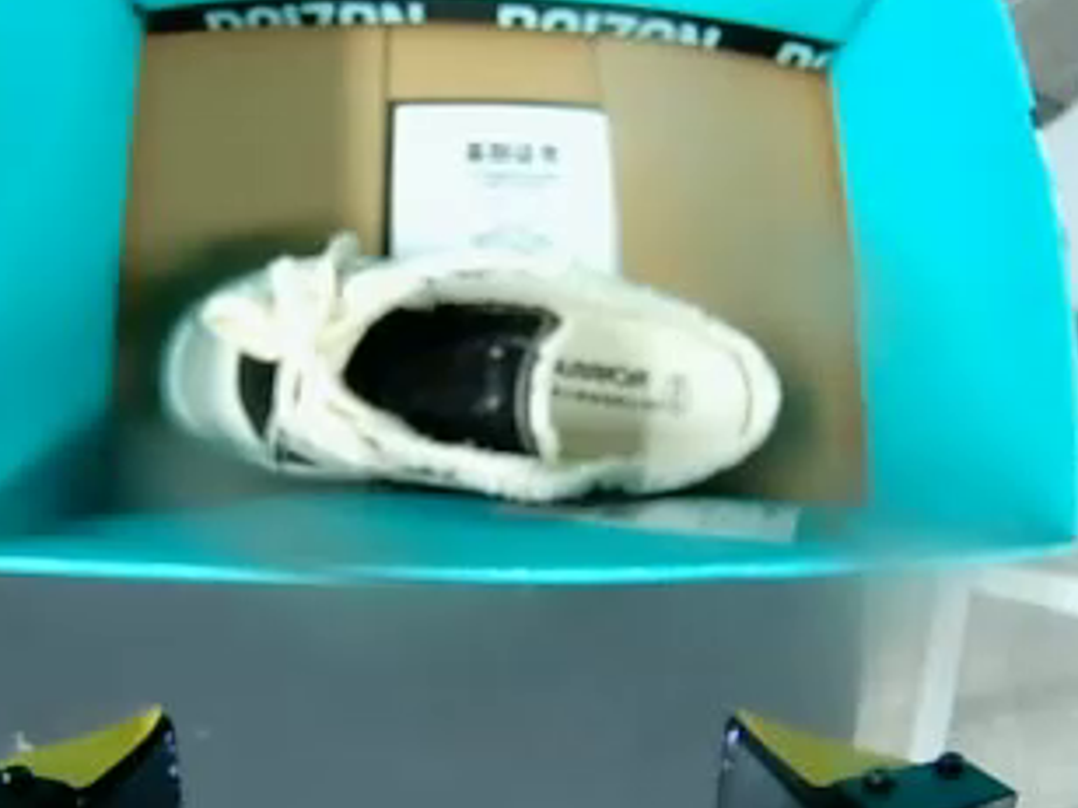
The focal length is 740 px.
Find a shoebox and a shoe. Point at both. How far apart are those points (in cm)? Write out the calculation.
Shoebox: at (194, 61), depth ~ 33.7 cm
Shoe: at (512, 376), depth ~ 26.1 cm
Offset across the image ~ 24.5 cm
Depth offset = 33.7 - 26.1 = 7.6 cm
Distance = sqrt(offset across the image**2 + depth offset**2) = sqrt(24.5**2 + 7.6**2) = 25.7 cm
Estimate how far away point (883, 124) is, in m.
0.298
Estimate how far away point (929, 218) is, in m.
0.275
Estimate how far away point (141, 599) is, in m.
0.347
